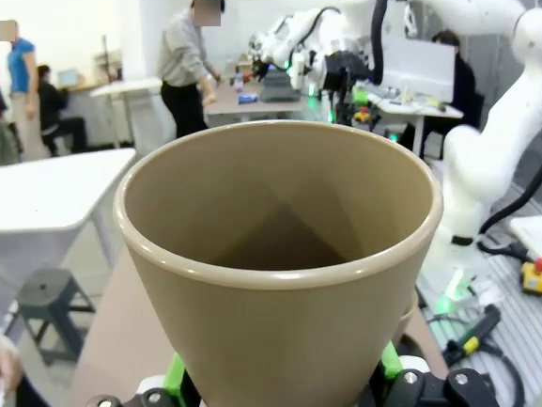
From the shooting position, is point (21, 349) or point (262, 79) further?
point (262, 79)

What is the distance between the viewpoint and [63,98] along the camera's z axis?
3.177 m

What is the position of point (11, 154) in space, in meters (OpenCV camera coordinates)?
(-3.154, -0.636, 3.300)

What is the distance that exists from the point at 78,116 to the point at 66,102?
30.2cm

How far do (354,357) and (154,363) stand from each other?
503 mm

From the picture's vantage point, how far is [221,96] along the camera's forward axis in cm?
217.9

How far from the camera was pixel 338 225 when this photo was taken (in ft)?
0.385

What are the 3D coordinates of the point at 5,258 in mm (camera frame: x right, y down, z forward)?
(-2046, 405, 2044)

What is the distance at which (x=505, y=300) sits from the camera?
2.398ft

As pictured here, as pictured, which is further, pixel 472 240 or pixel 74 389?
pixel 472 240

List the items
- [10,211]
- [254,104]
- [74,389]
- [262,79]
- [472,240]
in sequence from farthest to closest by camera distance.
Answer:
[262,79], [254,104], [10,211], [472,240], [74,389]

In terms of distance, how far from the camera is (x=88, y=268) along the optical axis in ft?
6.480

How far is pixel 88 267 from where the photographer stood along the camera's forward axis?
6.517 ft

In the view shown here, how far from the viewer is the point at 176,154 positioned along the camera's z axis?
0.099 meters

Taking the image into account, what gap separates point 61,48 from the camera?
133.99 inches

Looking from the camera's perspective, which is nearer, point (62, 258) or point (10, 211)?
point (10, 211)

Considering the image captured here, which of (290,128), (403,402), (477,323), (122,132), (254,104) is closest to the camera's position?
(403,402)

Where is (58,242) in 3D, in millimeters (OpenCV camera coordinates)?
(-1607, 285, 2236)

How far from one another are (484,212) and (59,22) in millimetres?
4619

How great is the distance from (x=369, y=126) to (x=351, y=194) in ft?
6.742

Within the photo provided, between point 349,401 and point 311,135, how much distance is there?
85 millimetres

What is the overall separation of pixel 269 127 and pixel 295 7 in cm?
476.1

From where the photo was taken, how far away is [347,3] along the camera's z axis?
63.7 centimetres
